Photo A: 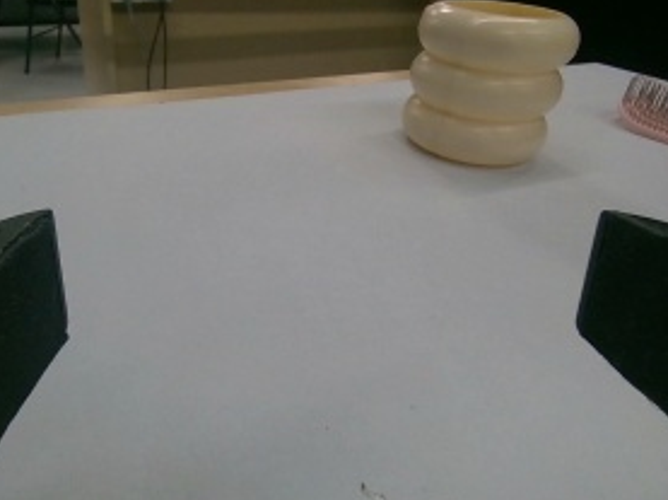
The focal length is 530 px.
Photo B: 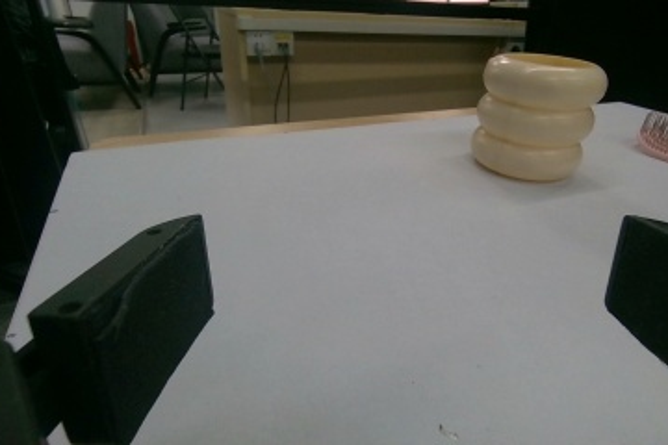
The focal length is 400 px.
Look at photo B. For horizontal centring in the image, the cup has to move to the left.
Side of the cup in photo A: right.
